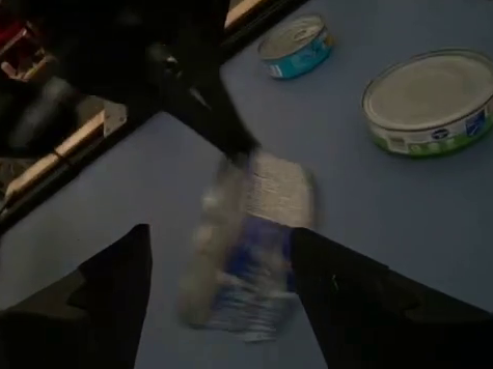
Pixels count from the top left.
Relative to the jaws, the side-to-side position of the teal tin @ (295, 48) is 10.1 centimetres right.
The side of the gripper that the green-labelled tin @ (431, 98) is on is the right.
The approach-axis offset between the TCP and the teal tin @ (295, 48) is 31.9 centimetres.
Looking down the gripper's axis, the fingertips are behind the green-labelled tin @ (431, 98) by 14.8 centimetres.
In the camera picture, the jaws need to travel toward the green-labelled tin @ (431, 98) by going up.
